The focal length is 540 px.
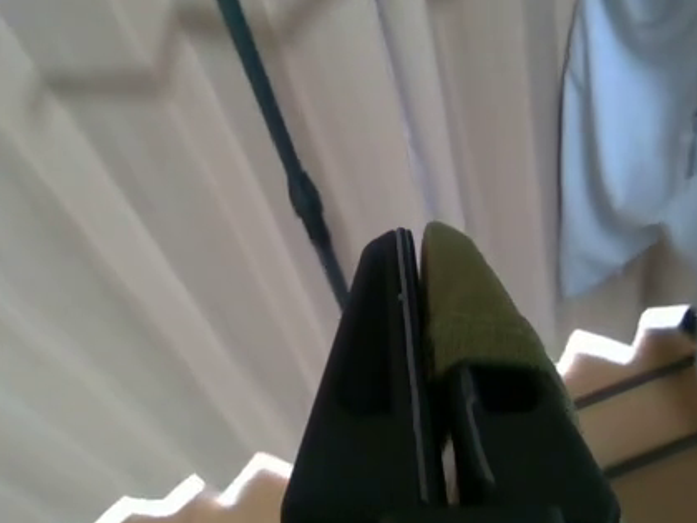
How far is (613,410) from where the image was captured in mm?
1202

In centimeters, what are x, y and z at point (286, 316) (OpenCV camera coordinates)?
(-11.7, 10.3, 101.6)

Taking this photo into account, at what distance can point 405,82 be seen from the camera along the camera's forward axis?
746 mm

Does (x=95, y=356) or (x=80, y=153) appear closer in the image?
(x=80, y=153)

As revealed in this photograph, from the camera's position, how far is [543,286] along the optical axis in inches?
42.56

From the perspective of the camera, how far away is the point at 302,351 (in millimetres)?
1088

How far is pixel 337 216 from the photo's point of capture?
0.89 metres

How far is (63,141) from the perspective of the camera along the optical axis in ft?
2.41

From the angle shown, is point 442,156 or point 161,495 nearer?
point 442,156

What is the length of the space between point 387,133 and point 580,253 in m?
0.45

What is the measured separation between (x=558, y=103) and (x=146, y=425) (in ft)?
3.30

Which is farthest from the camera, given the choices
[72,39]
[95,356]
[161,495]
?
[161,495]

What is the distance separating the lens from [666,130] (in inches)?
30.11

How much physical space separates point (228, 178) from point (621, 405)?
1002 mm

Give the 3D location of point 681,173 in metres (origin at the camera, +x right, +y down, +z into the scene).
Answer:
(0.497, -0.132, 0.789)

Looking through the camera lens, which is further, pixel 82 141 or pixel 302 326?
pixel 302 326

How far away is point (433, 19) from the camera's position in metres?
0.71

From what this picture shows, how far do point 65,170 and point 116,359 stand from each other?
1.290 feet

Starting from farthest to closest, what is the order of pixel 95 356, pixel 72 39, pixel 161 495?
pixel 161 495 > pixel 95 356 > pixel 72 39

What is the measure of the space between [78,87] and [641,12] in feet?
2.37

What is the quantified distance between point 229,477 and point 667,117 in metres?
1.23

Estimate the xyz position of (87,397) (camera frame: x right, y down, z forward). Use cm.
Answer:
(-50.4, 26.3, 105.6)

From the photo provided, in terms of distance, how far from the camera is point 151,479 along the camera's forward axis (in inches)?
50.65
